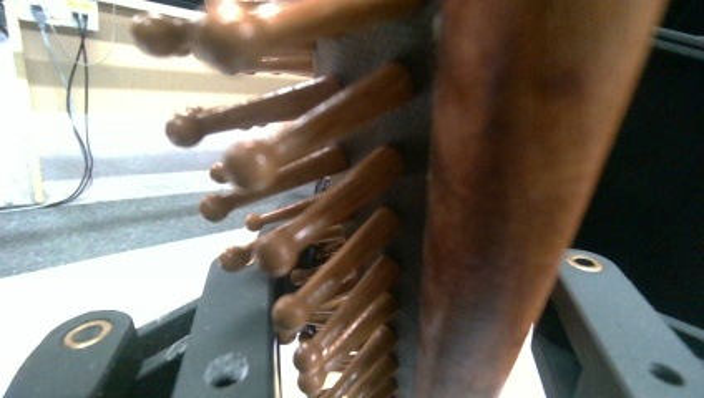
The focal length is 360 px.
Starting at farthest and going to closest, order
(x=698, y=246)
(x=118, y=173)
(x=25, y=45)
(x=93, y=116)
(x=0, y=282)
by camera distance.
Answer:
(x=118, y=173), (x=93, y=116), (x=25, y=45), (x=698, y=246), (x=0, y=282)

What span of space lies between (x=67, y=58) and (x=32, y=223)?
0.520 meters

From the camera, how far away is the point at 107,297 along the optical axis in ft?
0.937

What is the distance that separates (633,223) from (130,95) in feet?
5.087

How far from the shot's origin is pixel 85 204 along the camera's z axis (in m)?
1.253

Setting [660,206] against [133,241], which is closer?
[660,206]

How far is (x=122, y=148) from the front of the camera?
4.247 feet

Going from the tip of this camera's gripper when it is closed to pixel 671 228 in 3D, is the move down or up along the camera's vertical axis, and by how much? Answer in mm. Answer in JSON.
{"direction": "down", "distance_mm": 68}

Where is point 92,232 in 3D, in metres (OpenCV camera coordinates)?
(-0.845, 0.110, 1.162)

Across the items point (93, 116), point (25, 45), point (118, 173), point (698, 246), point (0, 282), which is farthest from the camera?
point (118, 173)

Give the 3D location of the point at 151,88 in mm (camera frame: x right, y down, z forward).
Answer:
(-692, -382, 1238)

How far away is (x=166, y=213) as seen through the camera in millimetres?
1348

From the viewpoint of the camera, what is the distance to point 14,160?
1.123 meters

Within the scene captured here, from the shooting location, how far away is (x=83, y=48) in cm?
105.9

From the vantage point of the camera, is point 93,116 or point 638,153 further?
point 93,116

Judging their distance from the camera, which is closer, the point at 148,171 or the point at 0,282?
the point at 0,282

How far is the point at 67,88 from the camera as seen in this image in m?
1.092

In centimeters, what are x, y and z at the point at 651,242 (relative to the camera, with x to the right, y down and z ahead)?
(74.5, 10.9, 88.8)

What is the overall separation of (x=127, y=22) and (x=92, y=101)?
0.277 meters

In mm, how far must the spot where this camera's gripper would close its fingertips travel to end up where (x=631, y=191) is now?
1058

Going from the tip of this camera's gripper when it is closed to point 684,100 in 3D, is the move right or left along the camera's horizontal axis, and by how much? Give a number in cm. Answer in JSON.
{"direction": "right", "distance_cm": 76.8}

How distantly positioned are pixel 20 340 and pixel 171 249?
5.09 inches

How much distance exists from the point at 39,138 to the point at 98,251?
1.325 ft

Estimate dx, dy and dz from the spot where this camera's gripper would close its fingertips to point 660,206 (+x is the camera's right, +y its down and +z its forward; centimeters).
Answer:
(74.5, 1.6, 76.4)

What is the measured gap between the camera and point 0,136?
1.075 meters

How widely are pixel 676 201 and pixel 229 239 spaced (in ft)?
3.363

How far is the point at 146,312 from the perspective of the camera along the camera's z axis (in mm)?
279
